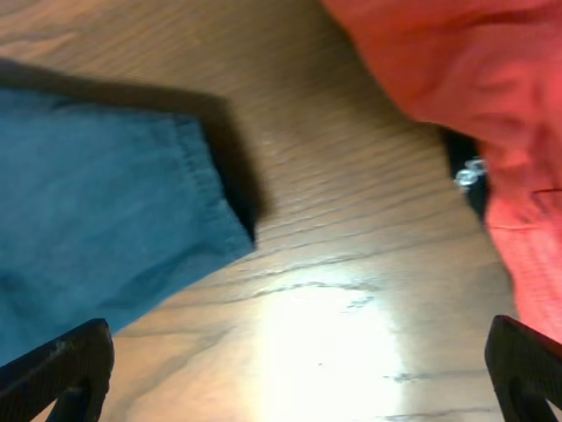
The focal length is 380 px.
| end effector tip to the navy cloth at column 82, row 220 distance | 17.6 cm |
